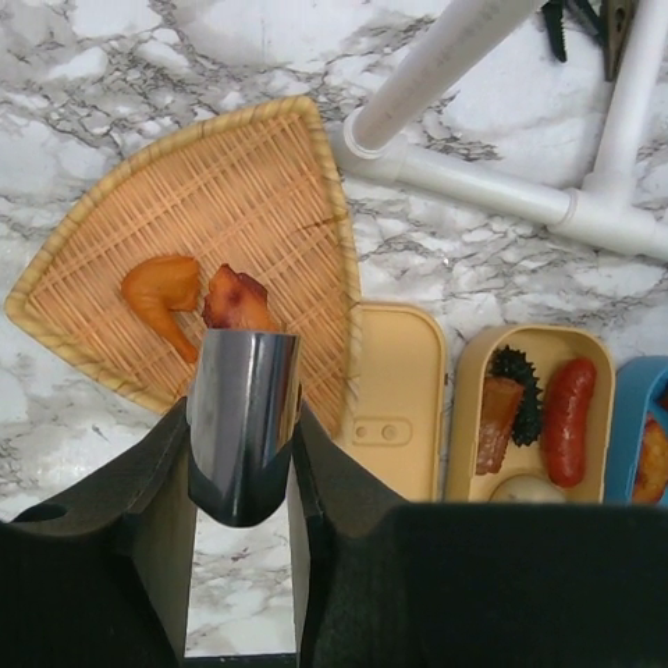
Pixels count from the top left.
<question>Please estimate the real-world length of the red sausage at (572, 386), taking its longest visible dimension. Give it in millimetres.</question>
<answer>92</answer>
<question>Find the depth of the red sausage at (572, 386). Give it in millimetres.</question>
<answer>390</answer>
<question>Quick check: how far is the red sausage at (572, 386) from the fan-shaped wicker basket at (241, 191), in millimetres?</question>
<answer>273</answer>
